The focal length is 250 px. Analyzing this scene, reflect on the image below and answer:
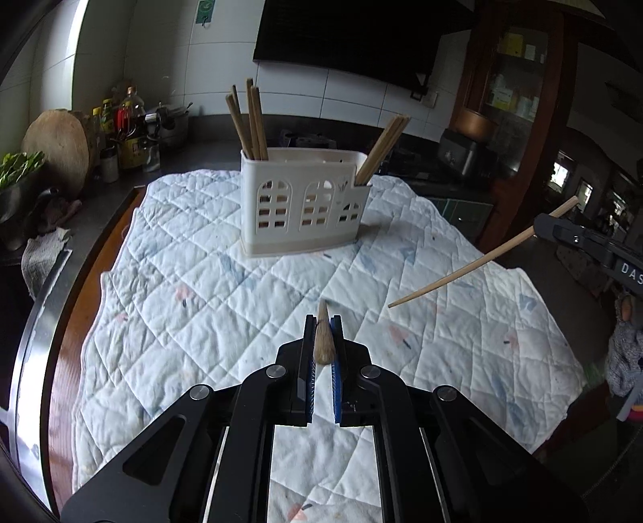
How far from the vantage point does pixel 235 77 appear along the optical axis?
819 mm

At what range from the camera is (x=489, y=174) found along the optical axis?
39.79 inches

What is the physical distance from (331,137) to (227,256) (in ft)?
3.329

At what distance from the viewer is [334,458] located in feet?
0.533

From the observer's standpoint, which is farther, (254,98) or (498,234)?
(498,234)

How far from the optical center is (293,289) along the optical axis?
1.037ft

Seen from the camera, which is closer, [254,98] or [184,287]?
[254,98]

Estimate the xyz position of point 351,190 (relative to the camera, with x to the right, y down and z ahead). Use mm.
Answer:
(39, -101, 348)

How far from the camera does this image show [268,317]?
27.5 cm

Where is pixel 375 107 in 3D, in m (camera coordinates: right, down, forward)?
(0.271, -0.801, 1.108)

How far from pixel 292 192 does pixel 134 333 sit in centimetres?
26.3

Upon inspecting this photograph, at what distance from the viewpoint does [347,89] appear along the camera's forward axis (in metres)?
1.007

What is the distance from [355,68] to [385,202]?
2.630ft

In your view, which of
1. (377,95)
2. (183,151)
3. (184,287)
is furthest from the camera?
(377,95)

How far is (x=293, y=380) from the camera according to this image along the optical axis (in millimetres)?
77

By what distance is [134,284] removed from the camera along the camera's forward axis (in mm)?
259

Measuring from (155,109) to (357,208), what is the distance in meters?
0.867

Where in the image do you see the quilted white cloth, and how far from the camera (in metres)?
[209,306], 0.271 metres
